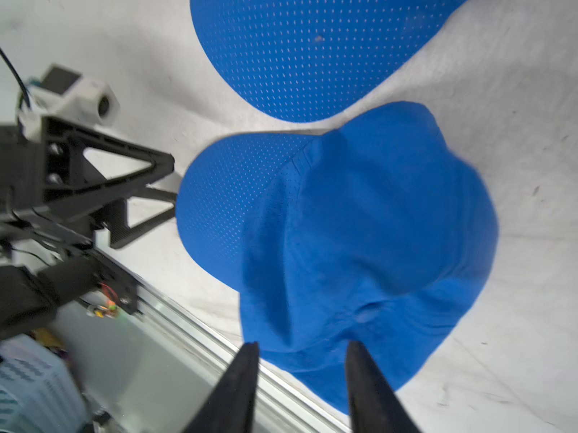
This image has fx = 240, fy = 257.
Measured from the fingertips in the gripper frame, the perforated fabric at (303,56) lies 0 cm to the left, 11 cm up and 13 cm forward.
